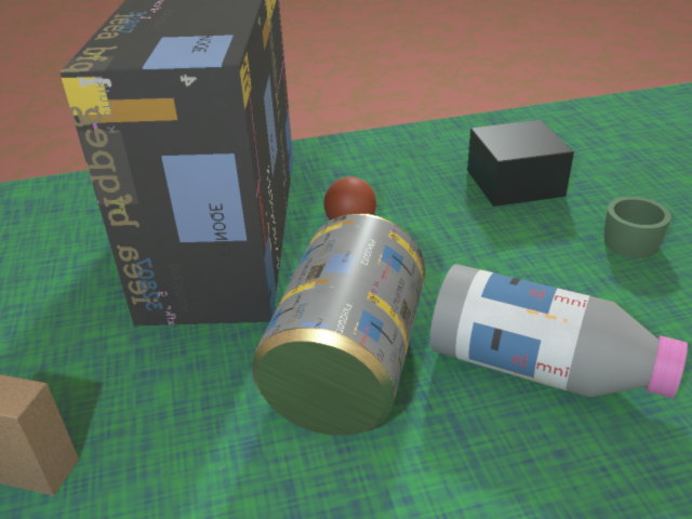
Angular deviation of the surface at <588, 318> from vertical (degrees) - 73 degrees
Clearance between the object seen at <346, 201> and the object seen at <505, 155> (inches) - 3.7 in
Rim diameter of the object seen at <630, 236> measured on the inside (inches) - 1.3 in
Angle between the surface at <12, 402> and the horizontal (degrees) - 0 degrees
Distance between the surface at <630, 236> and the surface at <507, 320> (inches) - 6.3 in
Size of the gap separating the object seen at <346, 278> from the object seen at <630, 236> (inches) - 6.0 in
